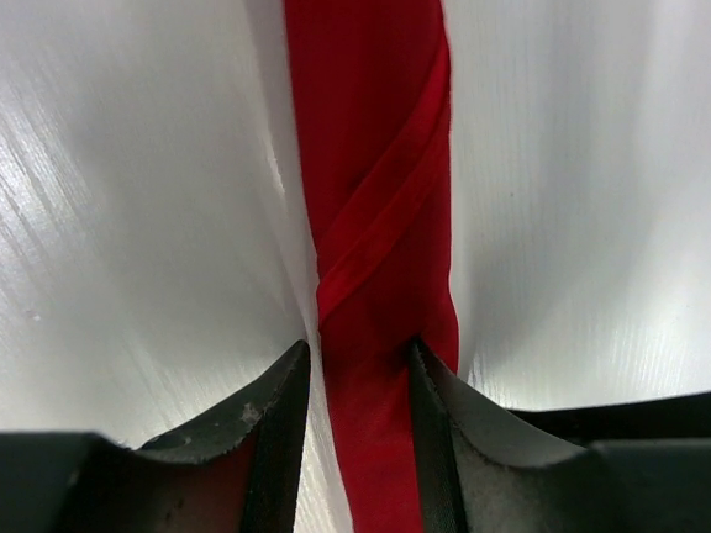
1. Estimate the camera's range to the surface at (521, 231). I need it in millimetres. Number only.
168
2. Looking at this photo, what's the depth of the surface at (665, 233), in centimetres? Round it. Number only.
20
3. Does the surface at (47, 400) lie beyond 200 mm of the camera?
No.
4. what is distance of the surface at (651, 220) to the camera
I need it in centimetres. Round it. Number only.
19
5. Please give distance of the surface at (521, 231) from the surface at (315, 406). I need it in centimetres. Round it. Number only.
9
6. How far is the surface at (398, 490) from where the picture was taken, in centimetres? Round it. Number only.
18
